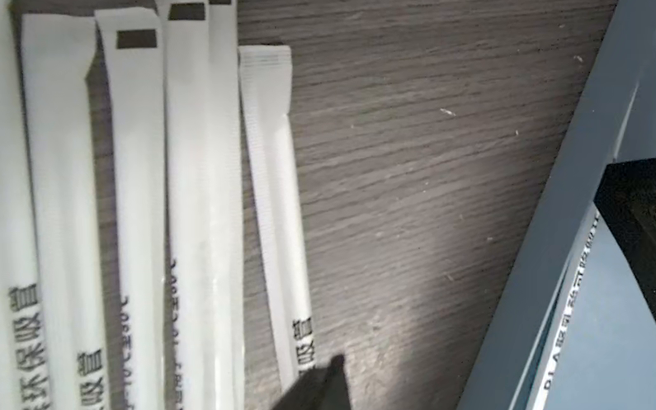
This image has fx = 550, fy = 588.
In this picture, how far from the camera is the surface at column 518, row 110? (Unit: centimeters)
20.1 cm

I need to know: is the surface at column 389, row 155 over 40 cm from the camera?
No

Tell me the distance from the viewpoint to the surface at column 101, row 398. (Unit: centimeters)
19.2 cm

I'd like to know the distance between the surface at column 36, row 400 and the surface at column 251, row 155. (Unit: centimeters)
7.8 cm

How far is the surface at column 605, row 82 from where the picture was taken? (Unit: centimeters)
18.7 cm

What's the z-distance of the surface at column 36, row 400 from the camera? (Unit: centimeters)
18.8 cm

